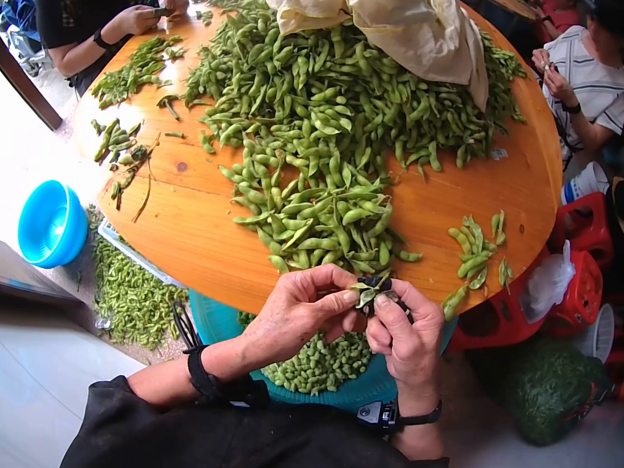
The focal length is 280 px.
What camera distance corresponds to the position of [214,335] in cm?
36.6

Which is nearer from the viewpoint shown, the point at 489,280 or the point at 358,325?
the point at 358,325

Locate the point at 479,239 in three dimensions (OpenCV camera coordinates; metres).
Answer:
(0.252, 0.013, 0.363)

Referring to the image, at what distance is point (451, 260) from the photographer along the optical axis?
1.196 feet

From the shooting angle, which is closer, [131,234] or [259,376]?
[131,234]

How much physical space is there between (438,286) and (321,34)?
1.257 ft

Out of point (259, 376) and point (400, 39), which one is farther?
point (259, 376)

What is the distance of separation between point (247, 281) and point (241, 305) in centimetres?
3.1

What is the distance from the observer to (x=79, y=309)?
87.8cm

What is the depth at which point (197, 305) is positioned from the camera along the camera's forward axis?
363 mm

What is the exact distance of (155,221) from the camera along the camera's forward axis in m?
0.336

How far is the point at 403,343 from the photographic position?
237 mm

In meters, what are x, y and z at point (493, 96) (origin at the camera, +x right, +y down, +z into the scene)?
(0.390, -0.274, 0.438)

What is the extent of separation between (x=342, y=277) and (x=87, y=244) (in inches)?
49.98

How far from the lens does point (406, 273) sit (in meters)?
0.355

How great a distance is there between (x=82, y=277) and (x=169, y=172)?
41.41 inches

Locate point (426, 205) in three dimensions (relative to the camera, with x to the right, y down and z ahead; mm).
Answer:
(169, -39, 383)

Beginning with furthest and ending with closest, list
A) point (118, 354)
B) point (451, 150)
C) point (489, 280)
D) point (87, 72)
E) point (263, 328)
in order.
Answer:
1. point (118, 354)
2. point (87, 72)
3. point (451, 150)
4. point (489, 280)
5. point (263, 328)

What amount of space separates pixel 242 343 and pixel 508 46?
111.1 centimetres

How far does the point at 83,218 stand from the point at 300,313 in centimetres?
118.8

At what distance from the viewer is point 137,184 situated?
0.347m

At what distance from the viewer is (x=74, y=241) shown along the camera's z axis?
865 mm

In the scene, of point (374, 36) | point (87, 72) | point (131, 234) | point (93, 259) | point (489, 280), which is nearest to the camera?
point (374, 36)
